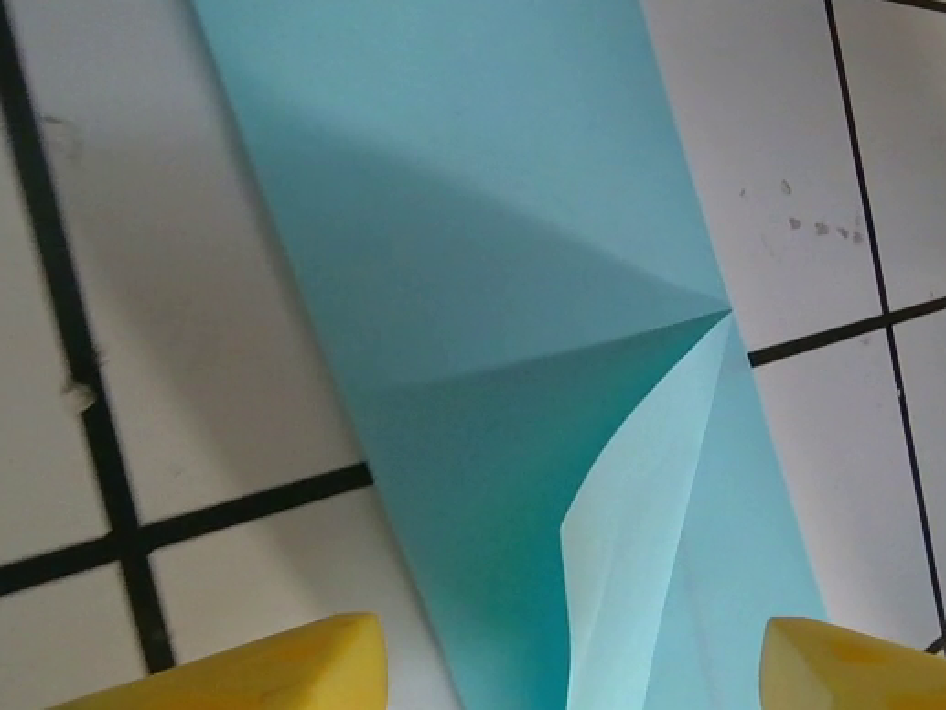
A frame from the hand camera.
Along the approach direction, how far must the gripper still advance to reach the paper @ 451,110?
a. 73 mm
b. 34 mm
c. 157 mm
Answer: a
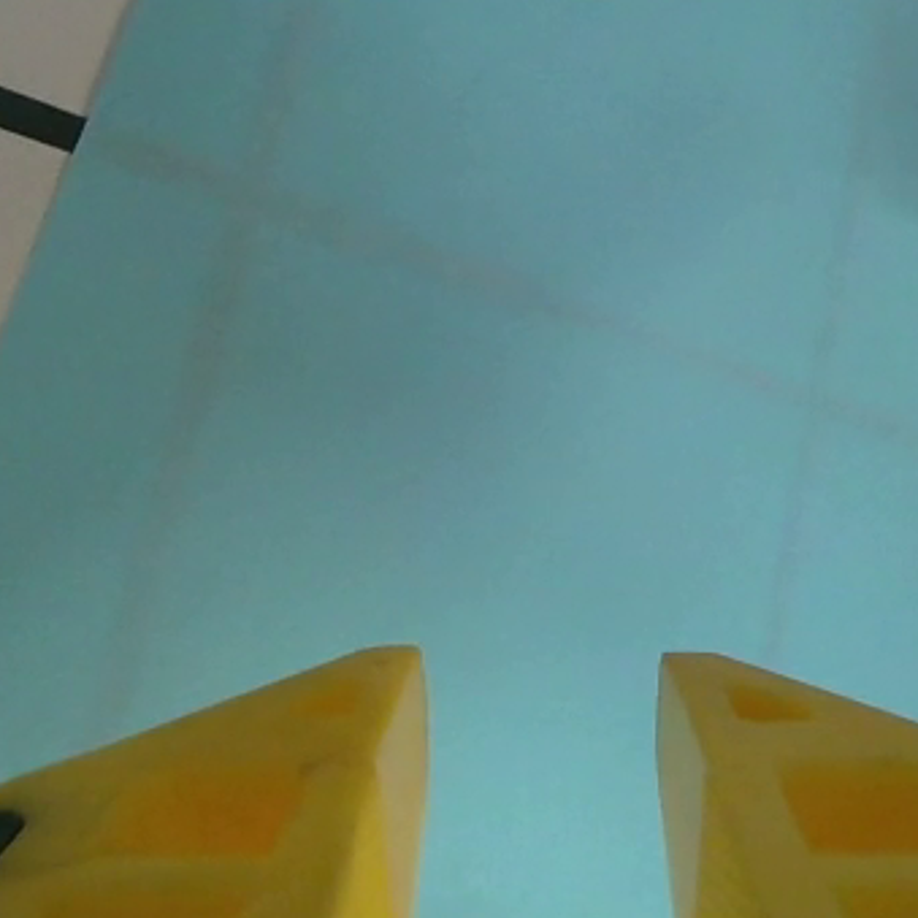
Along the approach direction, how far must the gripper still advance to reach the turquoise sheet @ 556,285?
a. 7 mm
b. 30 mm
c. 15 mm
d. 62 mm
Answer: d
